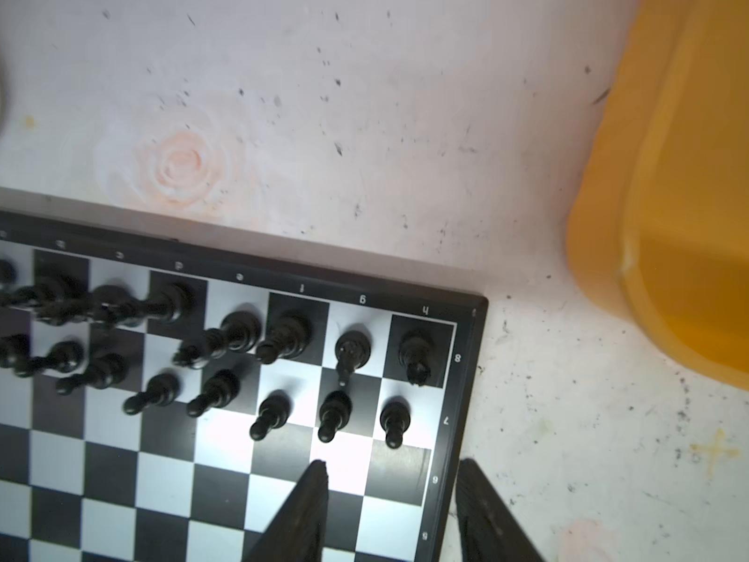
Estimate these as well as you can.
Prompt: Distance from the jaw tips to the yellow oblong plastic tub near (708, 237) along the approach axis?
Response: 3.6 in

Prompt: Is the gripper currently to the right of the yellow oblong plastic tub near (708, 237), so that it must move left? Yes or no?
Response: No

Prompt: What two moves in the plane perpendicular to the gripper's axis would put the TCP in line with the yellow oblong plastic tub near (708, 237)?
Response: 6.4 in right, 1.6 in up

